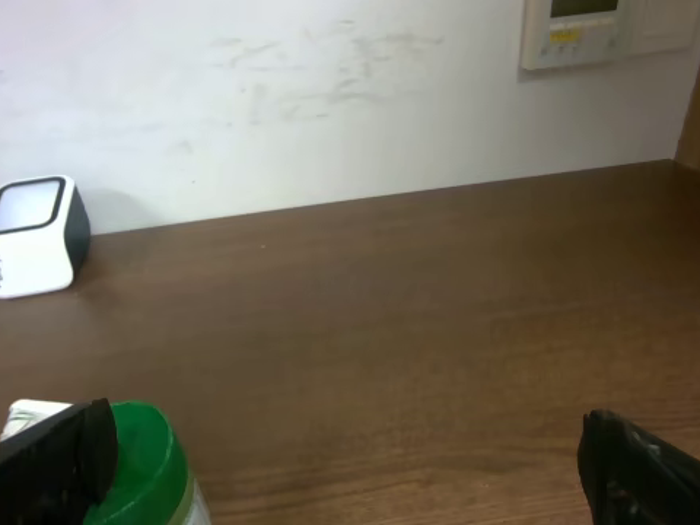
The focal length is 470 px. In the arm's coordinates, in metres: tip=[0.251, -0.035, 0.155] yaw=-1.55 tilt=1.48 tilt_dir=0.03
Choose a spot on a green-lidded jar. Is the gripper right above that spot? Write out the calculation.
Green-lidded jar: pixel (153, 498)
Going straight down, the gripper lands: below the picture
Error right in the picture ≈ -0.083 m
Error up in the picture ≈ 0.051 m
Picture right, in the arm's axes = (cos(yaw), sin(yaw)) = (cos(-1.55), sin(-1.55)) = (0.021, -1.000)
Picture up, in the arm's axes = (-sin(yaw), cos(yaw)) = (1.000, 0.021)
Move = error right × picture right + error up × picture up = -0.083 × (0.021, -1.000) + 0.051 × (1.000, 0.021) = (0.049, 0.084) m
Target = tip + move = (0.251, -0.035) + (0.049, 0.084) = (0.300, 0.049) m
Length of the move = √(0.049² + 0.084²) = 0.097 m
Lined up (within 0.02 m)? 0.097 ≥ 0.02, so no
